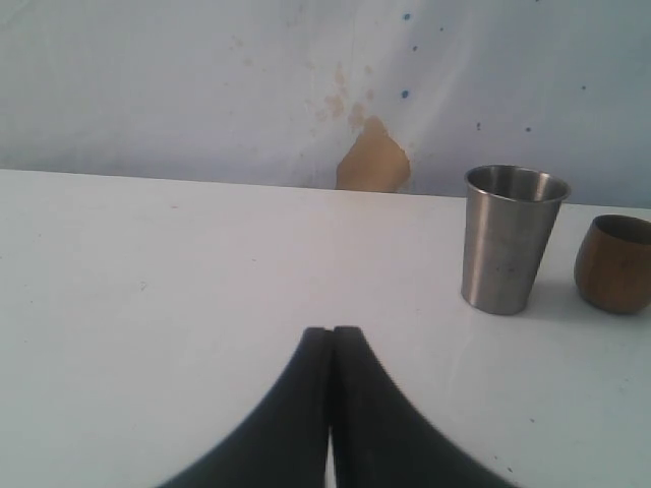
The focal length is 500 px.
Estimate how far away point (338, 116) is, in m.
0.77
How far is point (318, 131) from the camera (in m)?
0.78
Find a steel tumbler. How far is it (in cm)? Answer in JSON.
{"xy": [510, 238], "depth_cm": 43.6}
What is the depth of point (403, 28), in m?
0.70
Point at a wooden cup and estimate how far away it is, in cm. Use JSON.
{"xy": [616, 264], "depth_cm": 45.5}
